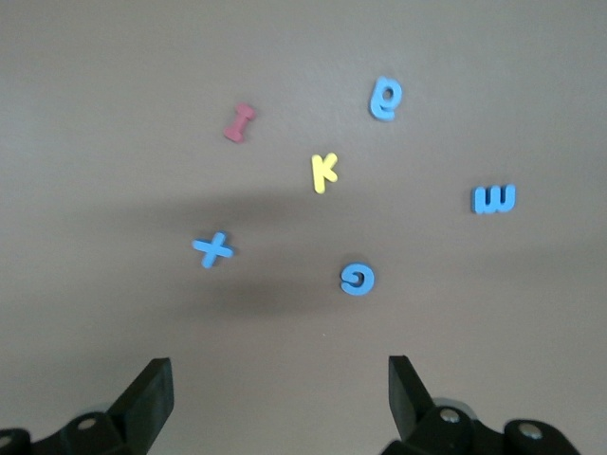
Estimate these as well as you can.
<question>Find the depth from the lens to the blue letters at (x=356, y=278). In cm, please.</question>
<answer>Approximately 35.0 cm.</answer>
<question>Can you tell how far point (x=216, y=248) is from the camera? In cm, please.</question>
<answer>About 34.4 cm.</answer>
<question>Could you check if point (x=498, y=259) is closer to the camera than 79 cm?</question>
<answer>yes</answer>
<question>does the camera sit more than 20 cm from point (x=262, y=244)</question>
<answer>yes</answer>
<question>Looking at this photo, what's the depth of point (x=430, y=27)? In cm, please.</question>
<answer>I'd estimate 30.7 cm.</answer>
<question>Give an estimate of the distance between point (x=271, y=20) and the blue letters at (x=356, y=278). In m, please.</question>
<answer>Roughly 0.239 m in a straight line.</answer>
